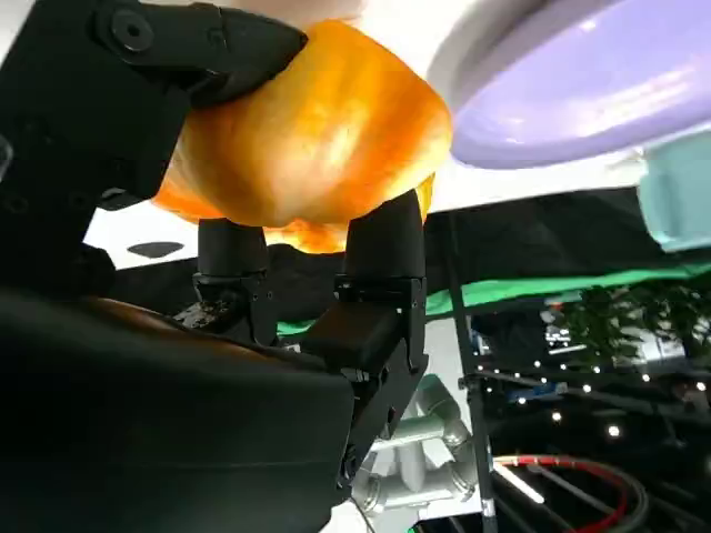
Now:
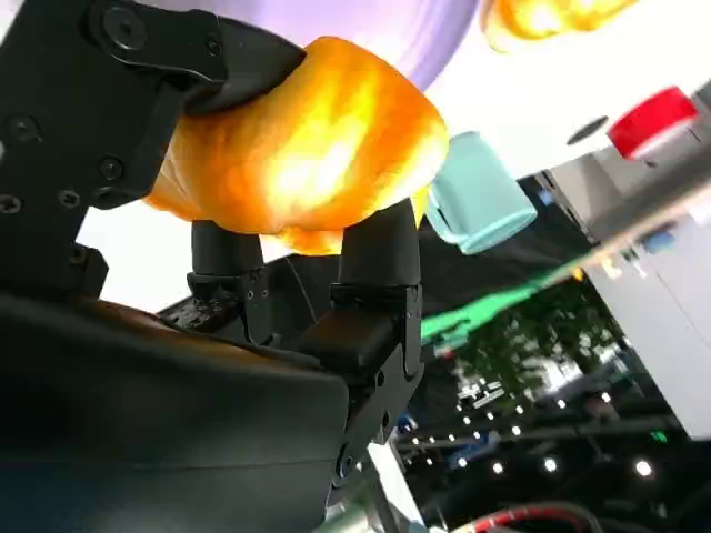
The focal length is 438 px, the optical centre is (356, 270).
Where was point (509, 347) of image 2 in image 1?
[612, 309]
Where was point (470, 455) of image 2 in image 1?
[531, 397]
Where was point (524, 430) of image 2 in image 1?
[596, 390]
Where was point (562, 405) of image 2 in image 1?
[646, 380]
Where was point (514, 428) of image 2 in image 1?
[586, 385]
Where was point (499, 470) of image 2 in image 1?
[557, 418]
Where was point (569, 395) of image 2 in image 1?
[659, 373]
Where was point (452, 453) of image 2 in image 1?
[514, 389]
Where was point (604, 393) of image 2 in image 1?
[700, 382]
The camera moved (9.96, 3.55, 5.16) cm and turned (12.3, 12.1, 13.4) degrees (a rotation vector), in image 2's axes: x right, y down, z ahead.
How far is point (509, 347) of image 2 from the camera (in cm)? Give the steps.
Same point in image 1: (612, 309)
Lens distortion: small
Without the rotation = (612, 309) rotated by (-12.3, -12.1, -13.4) degrees = (518, 351)
Shift in x = 518 − 509 = 9 px, too small to triangulate
Depth ≈ 396.9 cm
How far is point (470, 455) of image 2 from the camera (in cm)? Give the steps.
Same point in image 1: (531, 397)
Lens distortion: small
Without the rotation = (531, 397) rotated by (-12.3, -12.1, -13.4) degrees = (476, 458)
Shift in x = 476 − 470 = 6 px, too small to triangulate
Depth ≈ 488.1 cm
